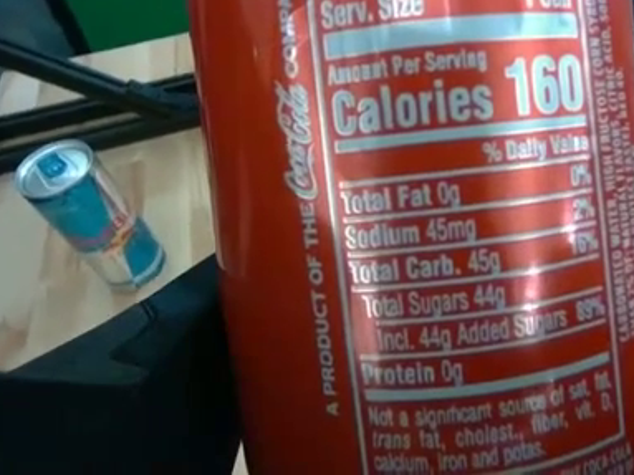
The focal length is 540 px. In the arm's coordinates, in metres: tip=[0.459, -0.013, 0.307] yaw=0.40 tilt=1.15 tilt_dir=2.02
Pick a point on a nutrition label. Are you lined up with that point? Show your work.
Nutrition label: pixel (442, 177)
Spot straight below the gripper: (450, 265)
Gap right in the image ≈ 0.000 m
Gap up in the image ≈ -0.022 m, after correcting for the viewing angle (in raw pixels, the point is above the landing spot)
Image right, in the arm's axes = (cos(yaw), sin(yaw)) = (cos(0.40), sin(0.40)) = (0.921, 0.389)
Image up, in the arm's axes = (-sin(yaw), cos(yaw)) = (-0.389, 0.921)
Move = gap right · image right + gap up · image up = 0.000 · (0.921, 0.389) + (-0.022) · (-0.389, 0.921) = (0.009, -0.020) m
Goal = tip + move = (0.459, -0.013) + (0.009, -0.020) = (0.468, -0.033) m
Length of the move = √(0.009² + (-0.020)²) = 0.022 m
Lined up (within 0.02 m)? 0.022 ≥ 0.02, so no
